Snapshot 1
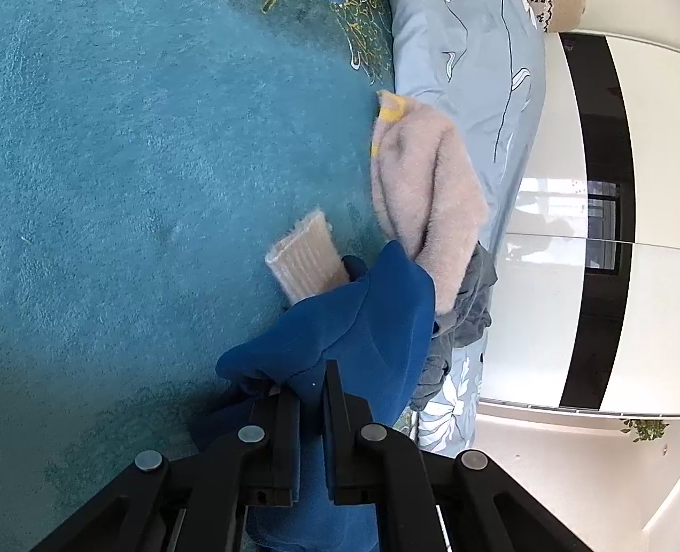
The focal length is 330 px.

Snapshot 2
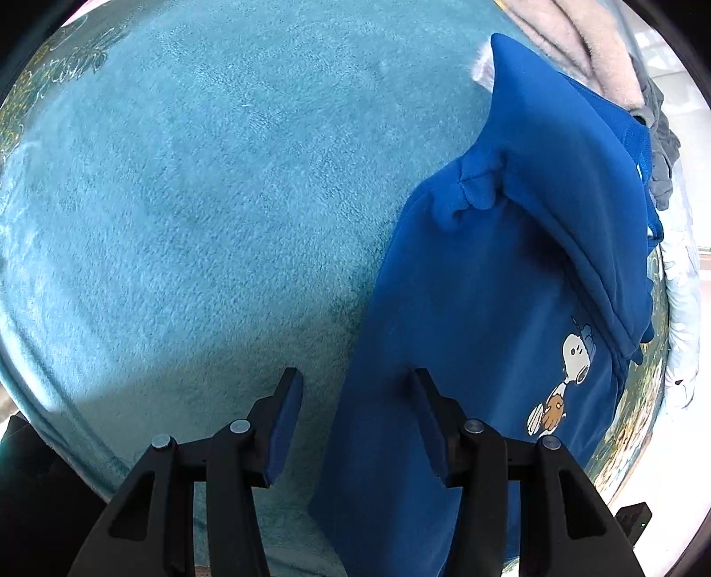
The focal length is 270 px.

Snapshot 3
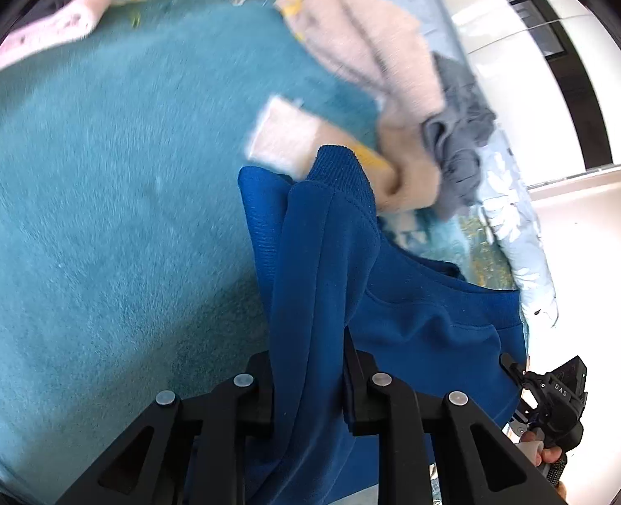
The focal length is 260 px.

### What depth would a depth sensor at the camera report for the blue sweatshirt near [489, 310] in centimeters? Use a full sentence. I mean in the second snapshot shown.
The z-distance from the camera to the blue sweatshirt near [489, 310] is 14.5 cm.

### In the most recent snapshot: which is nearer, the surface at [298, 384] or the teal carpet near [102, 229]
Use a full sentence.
Comparing the surface at [298, 384] with the teal carpet near [102, 229], the nearer to the camera is the surface at [298, 384].

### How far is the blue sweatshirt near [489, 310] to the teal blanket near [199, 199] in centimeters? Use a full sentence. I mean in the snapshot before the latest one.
The distance from the blue sweatshirt near [489, 310] to the teal blanket near [199, 199] is 16.6 cm.

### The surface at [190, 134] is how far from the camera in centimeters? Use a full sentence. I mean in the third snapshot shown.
Judging by eye, the surface at [190, 134] is 20.3 cm from the camera.

